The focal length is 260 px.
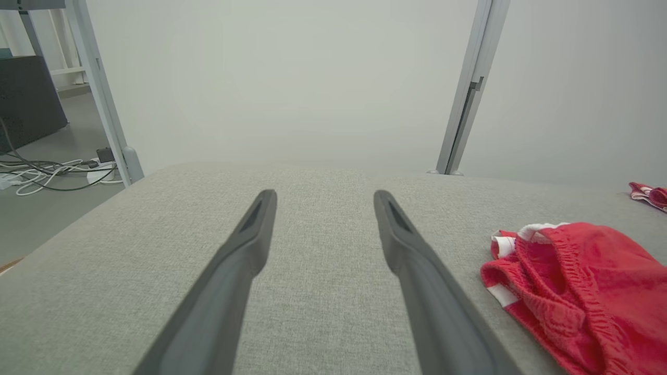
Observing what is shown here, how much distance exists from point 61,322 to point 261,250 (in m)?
0.242

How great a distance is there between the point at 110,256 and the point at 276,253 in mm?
173

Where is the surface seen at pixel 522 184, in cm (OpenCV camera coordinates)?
(32.9, 0.4, 43.3)

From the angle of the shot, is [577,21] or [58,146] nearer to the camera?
[577,21]

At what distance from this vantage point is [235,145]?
78.6cm

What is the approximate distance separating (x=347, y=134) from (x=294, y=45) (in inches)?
10.53

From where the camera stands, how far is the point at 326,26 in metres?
0.609

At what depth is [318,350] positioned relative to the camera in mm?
185

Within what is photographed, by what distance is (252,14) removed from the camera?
2.006ft

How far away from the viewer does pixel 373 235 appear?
291mm

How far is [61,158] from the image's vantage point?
129.4cm

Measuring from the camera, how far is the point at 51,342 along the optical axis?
0.588 feet

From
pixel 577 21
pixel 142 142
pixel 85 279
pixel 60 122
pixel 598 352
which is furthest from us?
pixel 60 122

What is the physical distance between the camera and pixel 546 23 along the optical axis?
55.9cm

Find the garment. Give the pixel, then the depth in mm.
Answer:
[583,281], 184 mm

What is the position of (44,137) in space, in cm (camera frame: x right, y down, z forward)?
(-181.8, -27.9, 153.2)

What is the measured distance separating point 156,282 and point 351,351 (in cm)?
18.5

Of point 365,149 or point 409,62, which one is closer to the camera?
point 409,62
